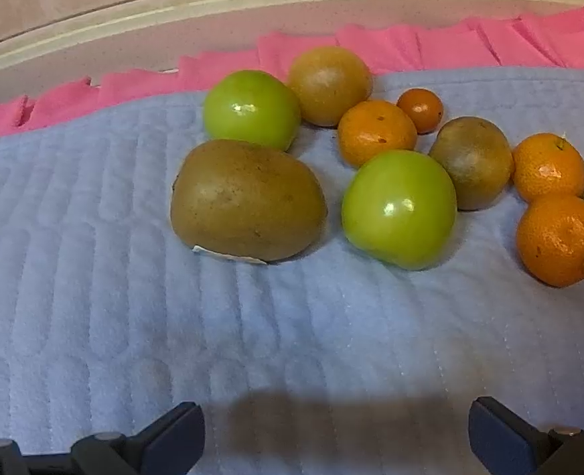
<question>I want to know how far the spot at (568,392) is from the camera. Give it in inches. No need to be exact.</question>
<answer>~7in</answer>
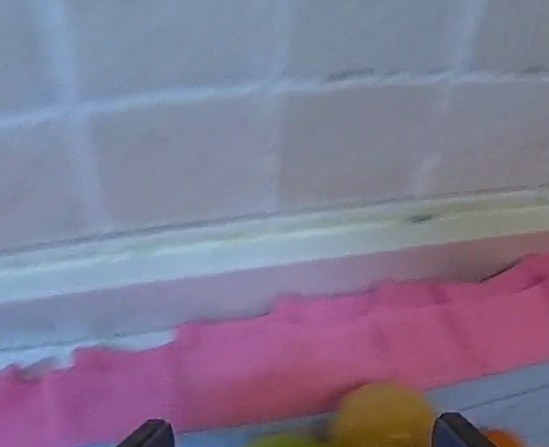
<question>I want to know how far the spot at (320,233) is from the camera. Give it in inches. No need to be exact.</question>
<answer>~11in</answer>
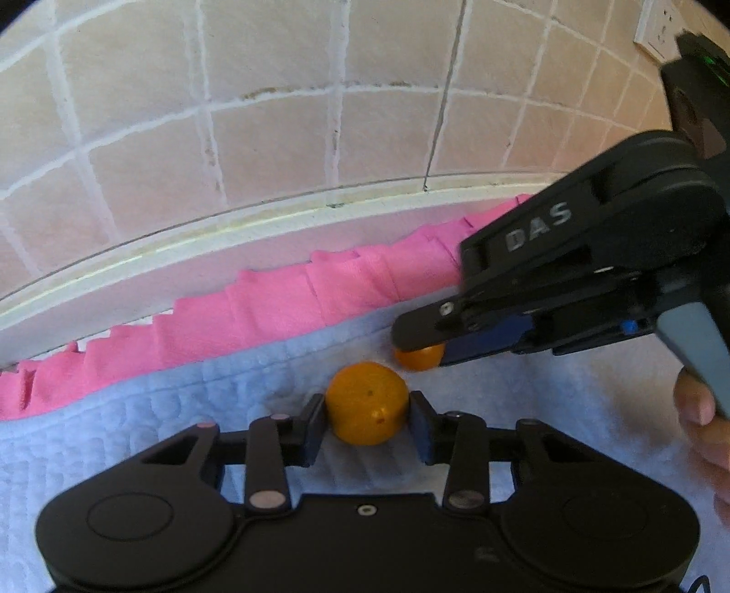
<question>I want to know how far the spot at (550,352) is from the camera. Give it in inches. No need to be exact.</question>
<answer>~8in</answer>
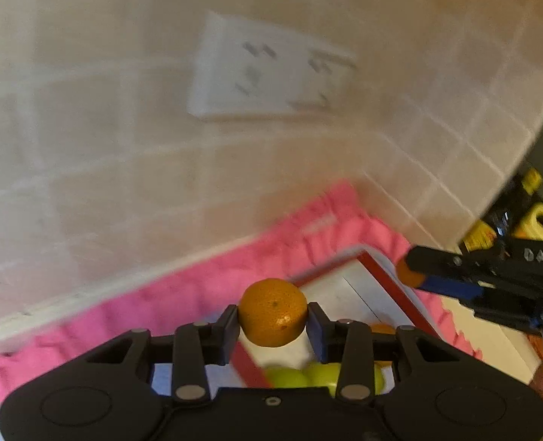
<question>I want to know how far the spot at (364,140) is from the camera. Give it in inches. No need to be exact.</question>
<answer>~16in</answer>
